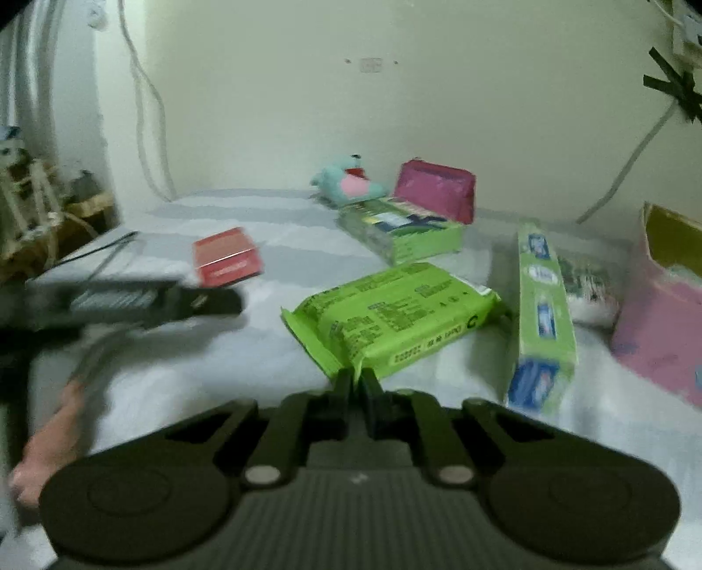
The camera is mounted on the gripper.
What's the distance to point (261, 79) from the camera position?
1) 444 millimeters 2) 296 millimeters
1
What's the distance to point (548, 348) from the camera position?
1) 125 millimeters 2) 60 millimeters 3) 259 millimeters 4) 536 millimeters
1
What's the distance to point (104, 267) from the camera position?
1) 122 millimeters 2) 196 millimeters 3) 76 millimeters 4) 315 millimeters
4
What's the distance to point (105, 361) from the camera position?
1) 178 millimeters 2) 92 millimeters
1
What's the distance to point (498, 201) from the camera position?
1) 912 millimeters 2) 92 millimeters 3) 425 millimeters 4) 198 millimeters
3
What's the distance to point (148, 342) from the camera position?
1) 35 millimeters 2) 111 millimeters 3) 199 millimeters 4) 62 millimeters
3
